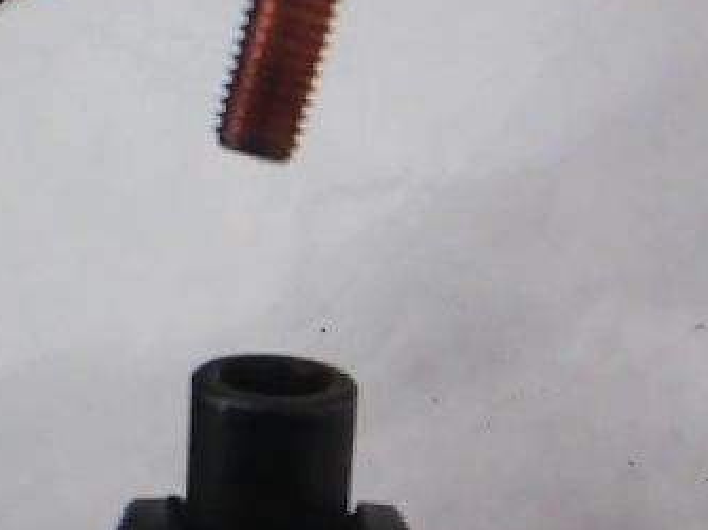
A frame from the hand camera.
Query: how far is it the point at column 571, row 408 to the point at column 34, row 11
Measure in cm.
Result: The vector from the point at column 571, row 408 to the point at column 34, row 11 has a length of 44.3 centimetres.
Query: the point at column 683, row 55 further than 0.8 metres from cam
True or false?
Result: false
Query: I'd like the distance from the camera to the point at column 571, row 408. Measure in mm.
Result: In this image, the depth of the point at column 571, row 408 is roughly 272 millimetres.
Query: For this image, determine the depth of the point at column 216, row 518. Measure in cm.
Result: The z-distance from the camera to the point at column 216, row 518 is 10.9 centimetres.
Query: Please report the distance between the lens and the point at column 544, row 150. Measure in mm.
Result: Along the camera's viewing axis, the point at column 544, row 150 is 328 millimetres out.
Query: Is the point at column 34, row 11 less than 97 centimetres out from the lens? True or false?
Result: true
